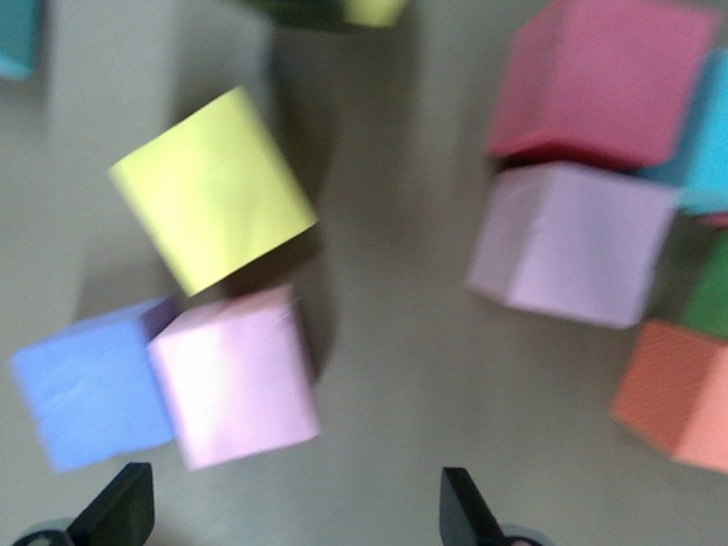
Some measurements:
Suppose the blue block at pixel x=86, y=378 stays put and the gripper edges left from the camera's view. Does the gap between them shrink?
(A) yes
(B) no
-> (A)
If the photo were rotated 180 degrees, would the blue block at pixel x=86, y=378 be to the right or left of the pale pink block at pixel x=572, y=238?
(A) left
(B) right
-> (B)
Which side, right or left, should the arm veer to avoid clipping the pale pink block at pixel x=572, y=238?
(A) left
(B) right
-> (A)
